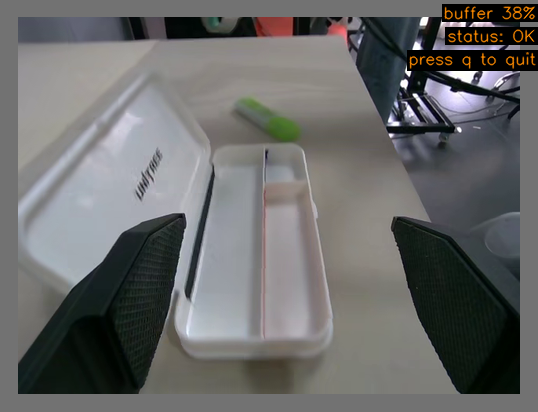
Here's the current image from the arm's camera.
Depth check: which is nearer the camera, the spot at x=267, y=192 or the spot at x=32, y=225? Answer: spot at x=32, y=225
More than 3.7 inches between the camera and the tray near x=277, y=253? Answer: Yes
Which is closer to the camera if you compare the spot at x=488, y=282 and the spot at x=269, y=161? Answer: spot at x=488, y=282
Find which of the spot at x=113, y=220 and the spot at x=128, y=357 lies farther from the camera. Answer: spot at x=113, y=220
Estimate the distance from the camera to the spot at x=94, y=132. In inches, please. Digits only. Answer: 6.5
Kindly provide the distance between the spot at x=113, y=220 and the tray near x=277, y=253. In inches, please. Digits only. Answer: 4.2
